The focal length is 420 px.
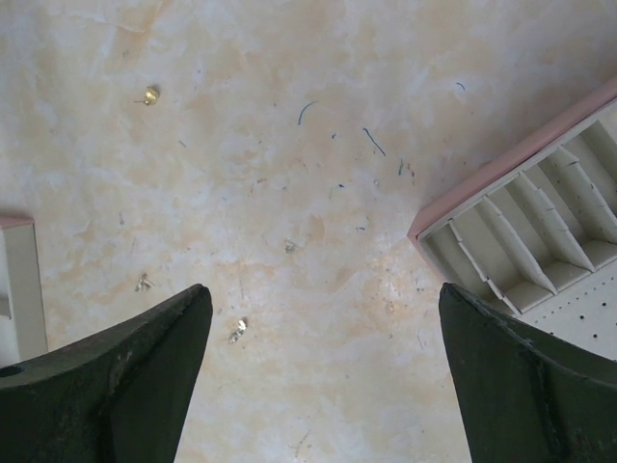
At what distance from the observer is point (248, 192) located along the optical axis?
0.325 m

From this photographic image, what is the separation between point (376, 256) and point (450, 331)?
17.0 cm

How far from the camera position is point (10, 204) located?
405 mm

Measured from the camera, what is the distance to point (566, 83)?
24.4 cm

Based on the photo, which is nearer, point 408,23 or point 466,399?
point 466,399

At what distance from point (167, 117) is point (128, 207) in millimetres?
86

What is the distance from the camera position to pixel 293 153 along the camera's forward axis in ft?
1.011

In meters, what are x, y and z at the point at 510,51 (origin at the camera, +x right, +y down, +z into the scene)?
(0.126, -0.112, 0.251)

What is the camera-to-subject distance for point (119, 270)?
1.245 ft

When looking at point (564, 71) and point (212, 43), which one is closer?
point (564, 71)

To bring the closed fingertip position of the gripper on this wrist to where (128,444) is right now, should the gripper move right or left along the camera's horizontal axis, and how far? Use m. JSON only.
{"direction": "left", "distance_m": 0.044}

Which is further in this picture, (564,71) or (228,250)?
(228,250)

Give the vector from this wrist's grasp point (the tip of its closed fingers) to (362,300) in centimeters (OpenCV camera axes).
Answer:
(3.5, 3.0, 16.4)

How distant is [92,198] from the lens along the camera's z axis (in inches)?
14.71

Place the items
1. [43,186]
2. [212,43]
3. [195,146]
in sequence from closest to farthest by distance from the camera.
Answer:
[212,43], [195,146], [43,186]

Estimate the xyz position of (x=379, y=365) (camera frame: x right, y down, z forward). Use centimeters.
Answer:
(5.5, 10.3, 31.8)

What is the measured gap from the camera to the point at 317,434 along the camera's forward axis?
0.348 meters

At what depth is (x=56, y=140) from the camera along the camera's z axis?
374mm

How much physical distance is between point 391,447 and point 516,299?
181mm

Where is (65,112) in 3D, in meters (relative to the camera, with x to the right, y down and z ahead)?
(-0.206, -0.101, 0.365)

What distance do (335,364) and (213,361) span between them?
0.363 ft

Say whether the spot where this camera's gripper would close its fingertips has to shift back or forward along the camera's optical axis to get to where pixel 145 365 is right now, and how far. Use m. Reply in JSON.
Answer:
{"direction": "back", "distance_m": 0.051}

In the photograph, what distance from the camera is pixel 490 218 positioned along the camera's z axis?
0.708 feet

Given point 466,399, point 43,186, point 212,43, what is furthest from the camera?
point 43,186

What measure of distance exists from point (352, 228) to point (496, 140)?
0.114 metres

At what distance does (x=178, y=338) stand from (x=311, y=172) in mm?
206

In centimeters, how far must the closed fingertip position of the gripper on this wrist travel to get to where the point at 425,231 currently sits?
8.3
